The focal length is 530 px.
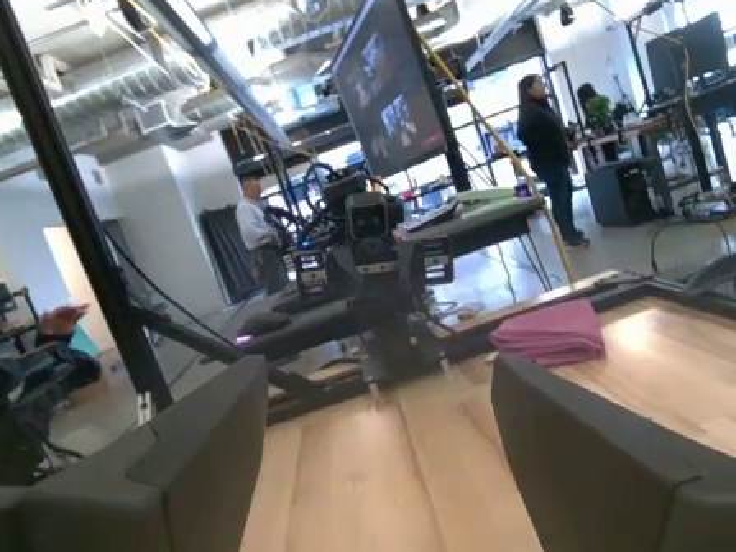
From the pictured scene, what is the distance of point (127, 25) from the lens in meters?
3.899

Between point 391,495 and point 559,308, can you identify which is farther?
point 559,308

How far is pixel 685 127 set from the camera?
4.296m

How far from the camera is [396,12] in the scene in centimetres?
107.6

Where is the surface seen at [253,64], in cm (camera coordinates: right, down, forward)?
(-111.8, -205.4, 512.5)

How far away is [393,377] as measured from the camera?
765 mm

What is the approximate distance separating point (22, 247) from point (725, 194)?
19.827ft

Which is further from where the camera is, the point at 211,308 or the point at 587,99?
the point at 211,308

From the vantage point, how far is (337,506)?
0.515 m

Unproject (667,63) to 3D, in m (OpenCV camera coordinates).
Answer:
(2.305, -1.640, 4.220)

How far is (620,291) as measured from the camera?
792 mm

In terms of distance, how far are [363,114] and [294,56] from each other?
4.385 meters

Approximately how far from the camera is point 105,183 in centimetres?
524.4

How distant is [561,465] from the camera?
0.082 m

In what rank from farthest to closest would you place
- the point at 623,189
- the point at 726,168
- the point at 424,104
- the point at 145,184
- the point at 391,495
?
the point at 145,184 → the point at 623,189 → the point at 726,168 → the point at 424,104 → the point at 391,495

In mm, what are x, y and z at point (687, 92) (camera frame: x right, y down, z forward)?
(2409, -1384, 4144)

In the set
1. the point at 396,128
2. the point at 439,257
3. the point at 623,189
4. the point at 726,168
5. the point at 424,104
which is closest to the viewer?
the point at 439,257

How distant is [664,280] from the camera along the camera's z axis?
30.30 inches

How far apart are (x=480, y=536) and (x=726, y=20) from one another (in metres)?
5.146

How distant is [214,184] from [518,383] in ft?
18.547

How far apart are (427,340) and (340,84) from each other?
0.966m

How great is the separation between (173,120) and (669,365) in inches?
214.27

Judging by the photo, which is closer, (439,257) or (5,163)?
(439,257)
